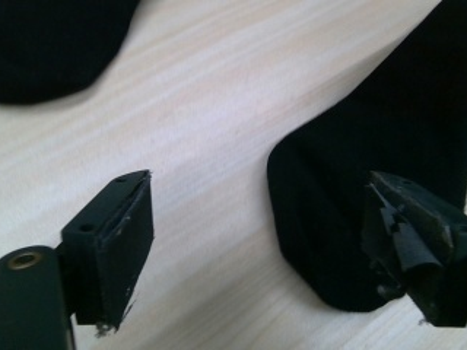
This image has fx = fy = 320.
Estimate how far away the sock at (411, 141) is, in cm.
16.5
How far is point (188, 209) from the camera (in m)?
0.143
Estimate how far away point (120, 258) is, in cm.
7.4
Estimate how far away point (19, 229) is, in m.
0.132
